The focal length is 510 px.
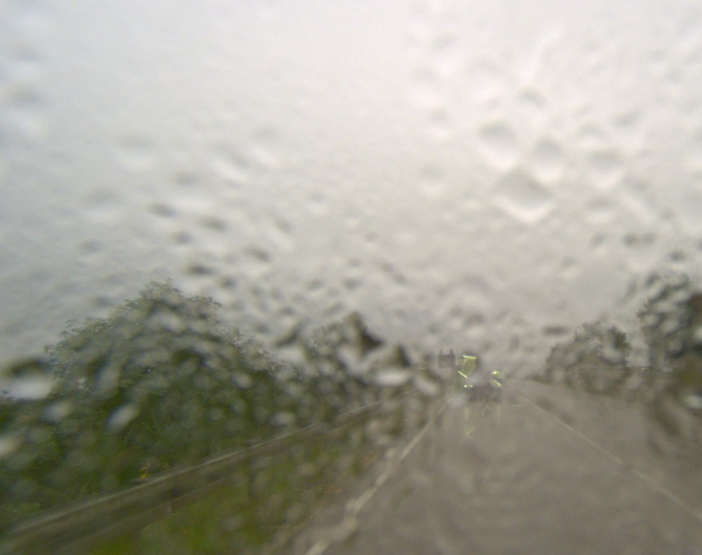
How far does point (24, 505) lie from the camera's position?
33.5 feet

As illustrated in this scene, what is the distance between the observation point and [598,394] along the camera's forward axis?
22506mm

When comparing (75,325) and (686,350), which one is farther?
(686,350)

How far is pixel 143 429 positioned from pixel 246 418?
178 centimetres

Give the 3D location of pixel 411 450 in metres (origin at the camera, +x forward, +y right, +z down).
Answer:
(9.73, 1.18, 3.39)

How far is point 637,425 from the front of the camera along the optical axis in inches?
447

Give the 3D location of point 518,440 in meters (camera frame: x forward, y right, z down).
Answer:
(10.09, 3.56, 3.45)

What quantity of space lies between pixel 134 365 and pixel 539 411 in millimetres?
11707

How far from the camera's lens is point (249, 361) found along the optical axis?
12731mm

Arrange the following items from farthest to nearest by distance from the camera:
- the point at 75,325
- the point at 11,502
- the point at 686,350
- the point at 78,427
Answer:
1. the point at 686,350
2. the point at 75,325
3. the point at 78,427
4. the point at 11,502

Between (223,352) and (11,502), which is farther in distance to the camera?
(223,352)

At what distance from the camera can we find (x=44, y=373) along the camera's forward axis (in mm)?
12457

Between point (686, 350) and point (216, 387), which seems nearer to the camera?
point (216, 387)

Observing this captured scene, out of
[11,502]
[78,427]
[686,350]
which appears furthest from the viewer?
[686,350]

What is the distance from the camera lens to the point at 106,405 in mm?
12060

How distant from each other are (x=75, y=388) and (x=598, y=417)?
13.4 meters

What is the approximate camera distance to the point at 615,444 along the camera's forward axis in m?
8.82

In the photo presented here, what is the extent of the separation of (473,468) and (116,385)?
846cm

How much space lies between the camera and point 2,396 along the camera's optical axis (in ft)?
29.3

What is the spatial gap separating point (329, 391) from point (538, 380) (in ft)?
91.8

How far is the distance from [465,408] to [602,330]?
1312 inches

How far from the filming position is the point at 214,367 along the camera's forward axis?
14.0 m

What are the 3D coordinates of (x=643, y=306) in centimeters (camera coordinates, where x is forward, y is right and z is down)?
(3020, 1930, 153)
